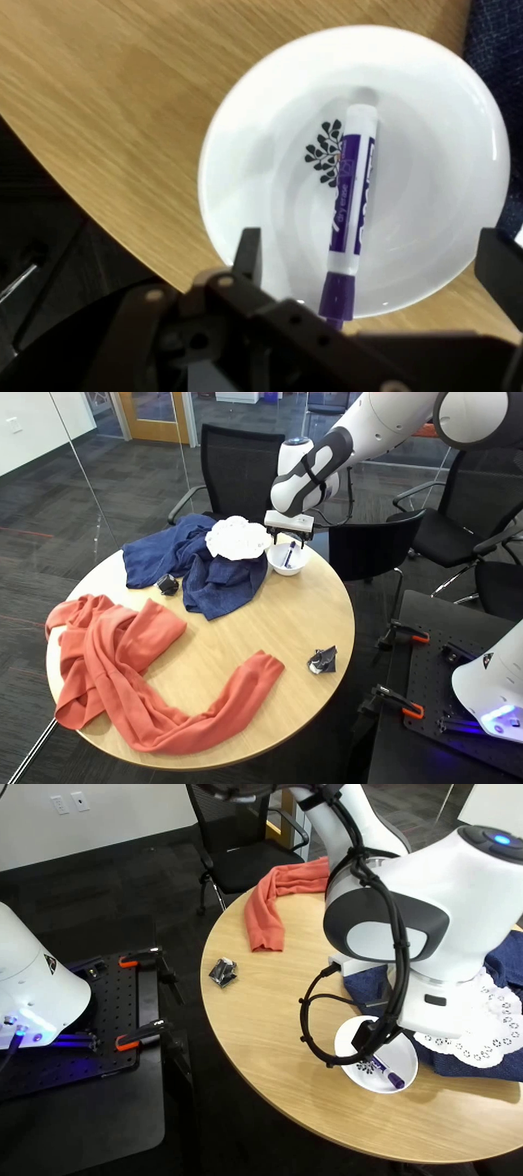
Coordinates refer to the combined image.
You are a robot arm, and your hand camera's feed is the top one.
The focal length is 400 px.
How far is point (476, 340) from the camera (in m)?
0.094
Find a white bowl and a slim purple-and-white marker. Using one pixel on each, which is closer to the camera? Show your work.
White bowl: at (431, 179), depth ≈ 22.6 cm
Slim purple-and-white marker: at (346, 202), depth ≈ 19.5 cm
Comparison: 19.5 < 22.6
Closer to the camera: slim purple-and-white marker
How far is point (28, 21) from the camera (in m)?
0.214
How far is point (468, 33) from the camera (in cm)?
21.6
